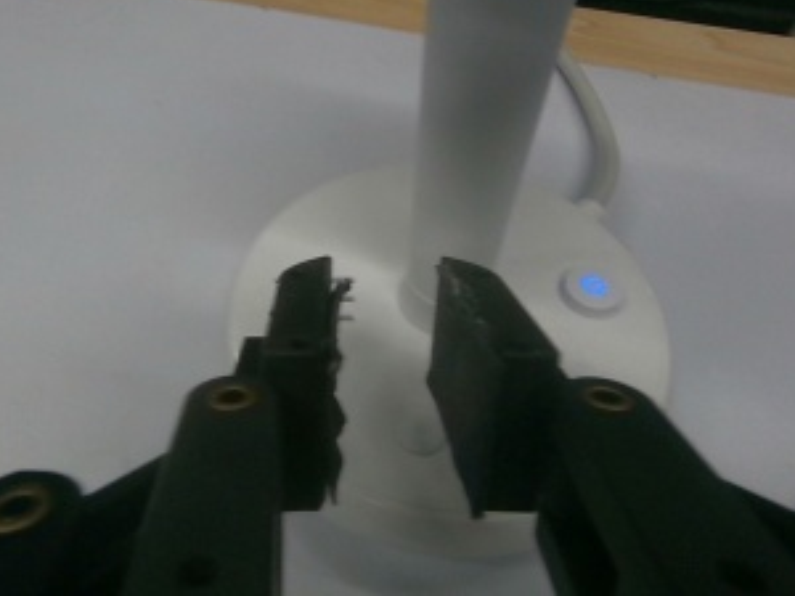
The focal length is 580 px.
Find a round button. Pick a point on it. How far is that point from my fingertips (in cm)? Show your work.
Where the fingertips would meet: pixel (373, 311), depth ~ 11.2 cm
Round button: pixel (592, 290), depth ~ 15.5 cm
Ahead = object depth - fingertip depth = 15.5 - 11.2 = 4.3 cm
Right of the fingertips ~ 6.3 cm
Down from the fingertips ~ -0.3 cm
Distance = sqrt(ahead**2 + right**2 + down**2) = sqrt(4.3**2 + 6.3**2 + (-0.3)**2) = 7.6 cm
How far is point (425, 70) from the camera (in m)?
0.106
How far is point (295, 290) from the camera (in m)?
0.094
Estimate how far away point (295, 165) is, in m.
0.238
